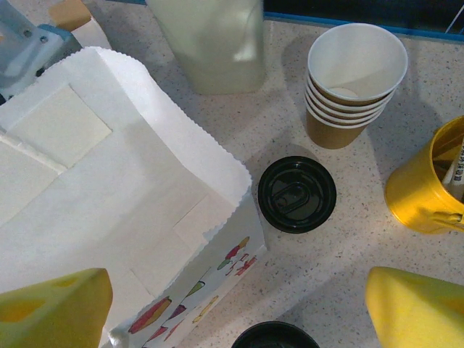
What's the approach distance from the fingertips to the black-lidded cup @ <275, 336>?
83 millimetres
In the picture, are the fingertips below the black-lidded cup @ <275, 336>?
No
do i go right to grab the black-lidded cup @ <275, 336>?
Yes
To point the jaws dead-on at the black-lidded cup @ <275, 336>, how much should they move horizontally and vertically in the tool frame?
Right by 34 millimetres / down by 149 millimetres
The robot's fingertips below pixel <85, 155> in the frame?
Yes
